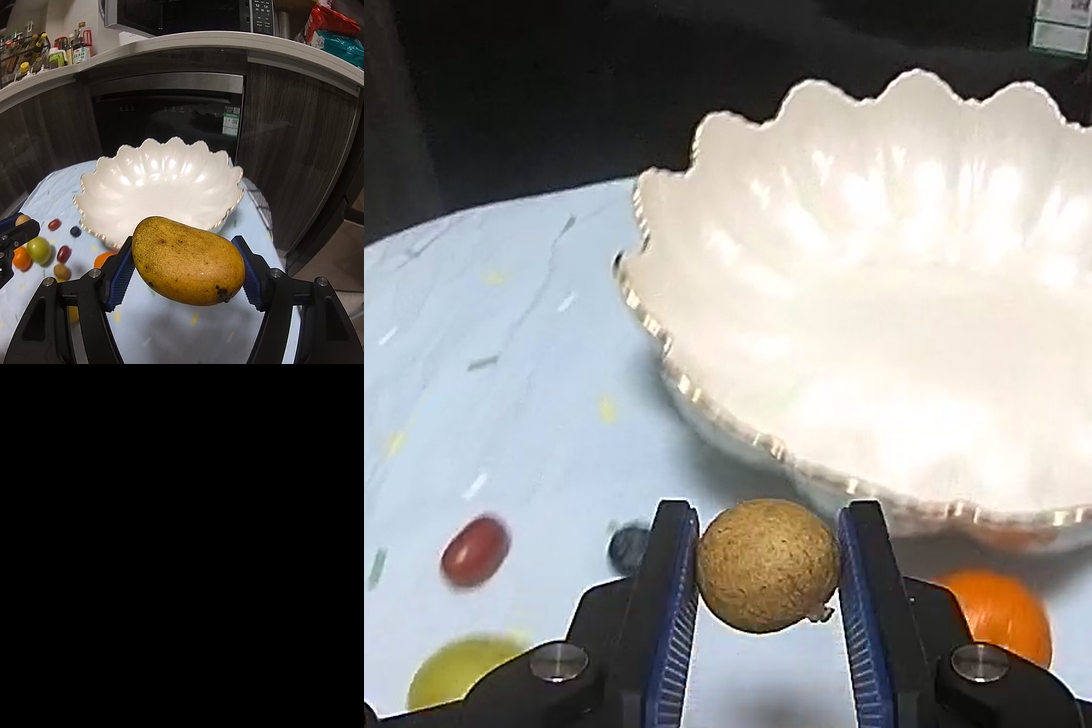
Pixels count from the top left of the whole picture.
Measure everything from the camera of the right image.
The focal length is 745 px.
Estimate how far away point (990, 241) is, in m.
0.38
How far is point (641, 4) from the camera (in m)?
0.53
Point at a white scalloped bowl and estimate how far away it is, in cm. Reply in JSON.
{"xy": [959, 306], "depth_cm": 34.4}
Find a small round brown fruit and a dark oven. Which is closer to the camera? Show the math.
Small round brown fruit: at (768, 566), depth ≈ 10.5 cm
Dark oven: at (753, 21), depth ≈ 52.0 cm
Comparison: 10.5 < 52.0
Closer: small round brown fruit
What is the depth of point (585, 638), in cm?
8.2
